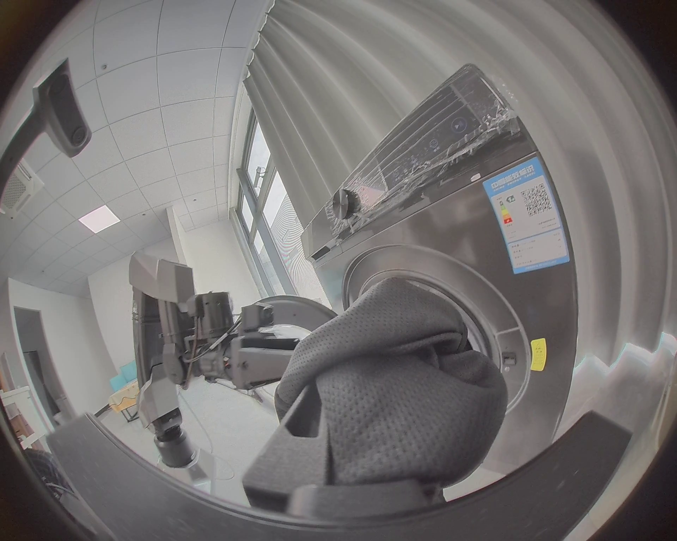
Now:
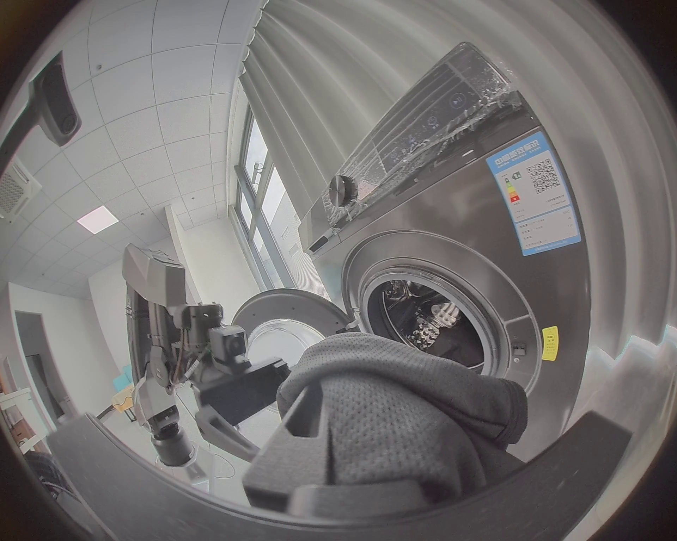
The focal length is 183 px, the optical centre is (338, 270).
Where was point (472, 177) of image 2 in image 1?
[469, 199]
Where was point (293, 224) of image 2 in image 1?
[294, 228]
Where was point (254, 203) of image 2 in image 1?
[255, 206]
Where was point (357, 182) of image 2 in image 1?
[360, 197]
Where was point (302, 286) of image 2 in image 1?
[302, 291]
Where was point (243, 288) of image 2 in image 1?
[244, 288]
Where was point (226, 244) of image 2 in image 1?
[227, 246]
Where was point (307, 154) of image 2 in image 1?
[310, 161]
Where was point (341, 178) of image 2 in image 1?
[344, 192]
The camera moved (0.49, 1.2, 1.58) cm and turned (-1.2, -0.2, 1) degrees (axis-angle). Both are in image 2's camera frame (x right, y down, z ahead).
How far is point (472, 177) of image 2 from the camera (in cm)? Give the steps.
Match in image 1: (469, 199)
Lens distortion: too large to triangulate
Depth by eye ≈ 15.5 cm
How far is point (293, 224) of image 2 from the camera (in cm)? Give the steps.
Match in image 1: (294, 228)
Lens distortion: small
Corrected for the turn = (294, 228) rotated by (1.2, 0.2, -1) degrees = (294, 225)
Disparity in x = 294 − 293 = 1 px, too small to triangulate
Depth by eye ≈ 217.2 cm
